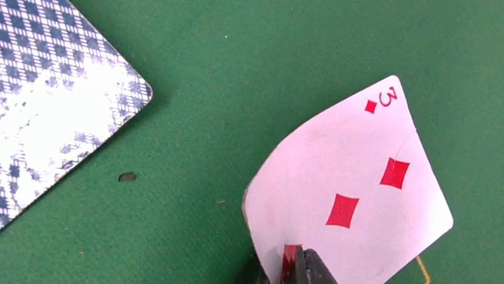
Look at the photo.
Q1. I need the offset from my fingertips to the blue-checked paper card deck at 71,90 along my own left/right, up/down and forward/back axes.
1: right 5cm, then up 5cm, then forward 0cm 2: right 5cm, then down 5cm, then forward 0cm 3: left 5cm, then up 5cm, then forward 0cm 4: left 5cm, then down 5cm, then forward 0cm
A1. 3: left 5cm, then up 5cm, then forward 0cm

